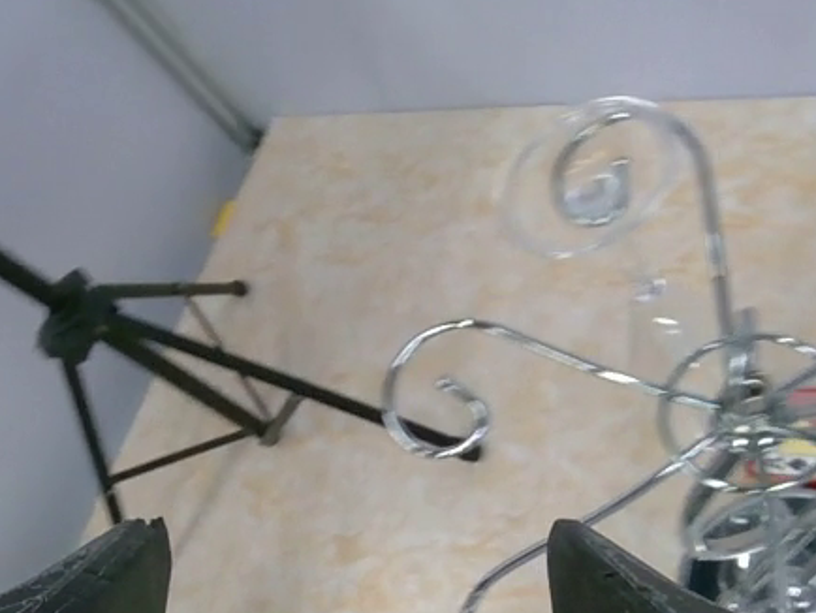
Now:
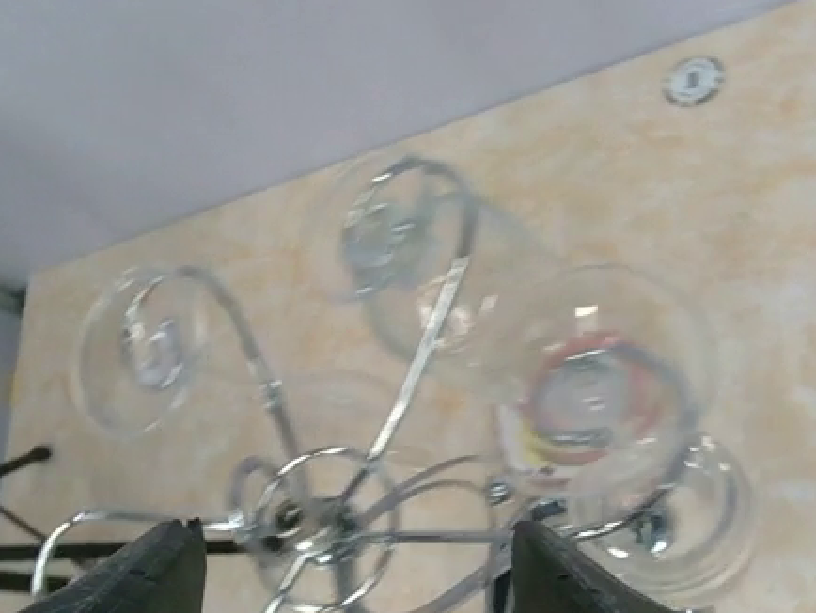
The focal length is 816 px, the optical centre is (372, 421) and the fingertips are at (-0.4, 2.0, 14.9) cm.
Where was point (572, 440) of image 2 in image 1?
out of view
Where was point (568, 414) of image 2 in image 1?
out of view
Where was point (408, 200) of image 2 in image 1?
out of view
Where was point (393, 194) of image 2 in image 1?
out of view
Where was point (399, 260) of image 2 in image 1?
out of view
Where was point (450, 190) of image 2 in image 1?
out of view
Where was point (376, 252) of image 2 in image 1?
out of view
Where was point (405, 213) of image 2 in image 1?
out of view
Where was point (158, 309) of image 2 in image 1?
[613, 148]
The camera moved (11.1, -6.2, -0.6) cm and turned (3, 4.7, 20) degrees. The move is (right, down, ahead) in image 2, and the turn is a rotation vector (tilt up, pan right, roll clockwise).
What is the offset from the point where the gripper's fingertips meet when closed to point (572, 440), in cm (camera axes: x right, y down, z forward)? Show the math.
In image 1: out of view, so can't triangulate
Estimated depth ≈ 22.2 cm
Right of the camera = (x - centre x) · depth / focal length = (572 - 372) · 22.2 / 816 = 5.4 cm
Down from the camera = (y - centre y) · depth / focal length = (440 - 421) · 22.2 / 816 = 0.5 cm
From the fingertips = (right, down, depth) - fingertips = (5.4, 0.5, 22.2) - (-0.4, 2.0, 14.9) = (5.8, -1.5, 7.3) cm
Would the fingertips close on that exact spot? no
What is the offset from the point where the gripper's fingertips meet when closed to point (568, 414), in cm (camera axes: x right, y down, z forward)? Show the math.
In image 1: out of view, so can't triangulate
Estimated depth ≈ 22.5 cm
Right of the camera = (x - centre x) · depth / focal length = (568 - 372) · 22.5 / 816 = 5.4 cm
Down from the camera = (y - centre y) · depth / focal length = (414 - 421) · 22.5 / 816 = -0.2 cm
From the fingertips = (right, down, depth) - fingertips = (5.4, -0.2, 22.5) - (-0.4, 2.0, 14.9) = (5.8, -2.2, 7.6) cm
Would the fingertips close on that exact spot? no
